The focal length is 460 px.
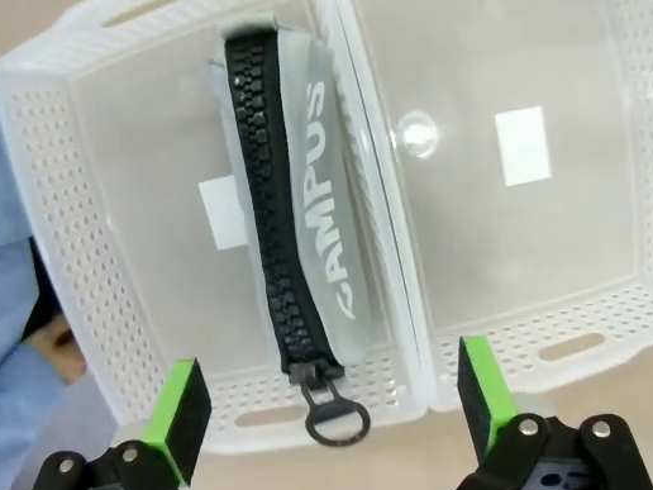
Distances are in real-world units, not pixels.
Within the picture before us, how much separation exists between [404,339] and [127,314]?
20.0cm

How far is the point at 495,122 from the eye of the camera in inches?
11.39

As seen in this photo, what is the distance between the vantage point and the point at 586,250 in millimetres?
314

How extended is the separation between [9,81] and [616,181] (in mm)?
424

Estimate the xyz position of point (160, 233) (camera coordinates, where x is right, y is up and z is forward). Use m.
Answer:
(-0.121, 0.008, 0.320)

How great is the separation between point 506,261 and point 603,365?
10.3cm

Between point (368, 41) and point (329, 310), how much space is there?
17.1 cm

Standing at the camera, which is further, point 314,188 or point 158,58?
point 158,58

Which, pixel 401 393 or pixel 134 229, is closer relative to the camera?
pixel 401 393

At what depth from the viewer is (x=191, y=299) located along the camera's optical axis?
0.335m

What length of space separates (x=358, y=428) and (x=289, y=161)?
0.572ft

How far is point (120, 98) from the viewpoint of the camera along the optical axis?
28.9cm

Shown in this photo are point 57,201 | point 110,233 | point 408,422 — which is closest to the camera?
point 57,201

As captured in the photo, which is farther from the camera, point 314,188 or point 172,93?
point 172,93

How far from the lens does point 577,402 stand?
360mm

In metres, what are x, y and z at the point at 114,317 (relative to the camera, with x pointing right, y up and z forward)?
(-0.150, -0.053, 0.301)

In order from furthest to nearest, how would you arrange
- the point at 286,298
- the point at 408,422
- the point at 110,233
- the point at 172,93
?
the point at 408,422 > the point at 110,233 > the point at 172,93 > the point at 286,298

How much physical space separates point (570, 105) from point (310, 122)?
0.193m

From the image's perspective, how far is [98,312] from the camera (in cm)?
28.7

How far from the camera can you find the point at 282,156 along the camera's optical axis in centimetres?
21.1

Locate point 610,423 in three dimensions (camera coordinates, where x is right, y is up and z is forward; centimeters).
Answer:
(6.7, -4.2, 8.8)

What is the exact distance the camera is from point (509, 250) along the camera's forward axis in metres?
0.316

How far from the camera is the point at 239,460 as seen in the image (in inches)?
15.32
